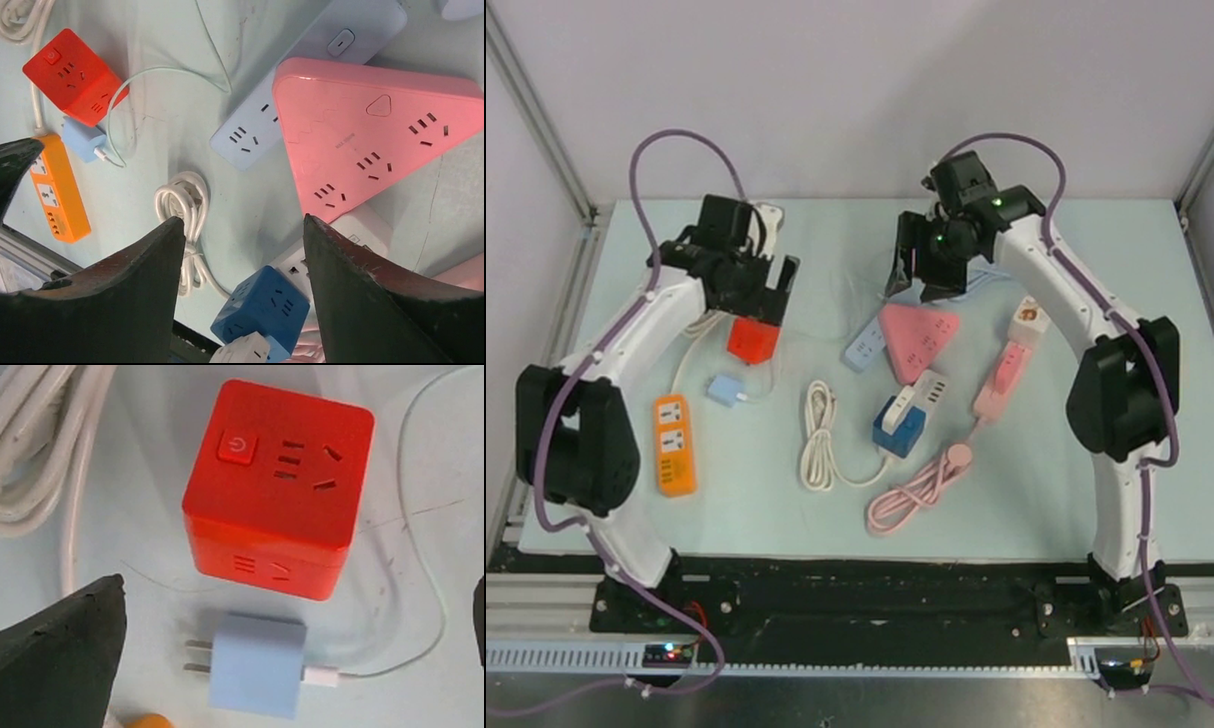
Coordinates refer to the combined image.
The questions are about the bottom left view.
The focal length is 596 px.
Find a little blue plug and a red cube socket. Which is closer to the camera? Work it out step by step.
Little blue plug: at (258, 665), depth ~ 27.2 cm
Red cube socket: at (278, 489), depth ~ 20.6 cm
Compare the depths: 20.6 < 27.2
Closer to the camera: red cube socket
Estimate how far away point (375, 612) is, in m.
0.290
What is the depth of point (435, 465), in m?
0.270
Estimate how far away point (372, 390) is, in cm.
26.3
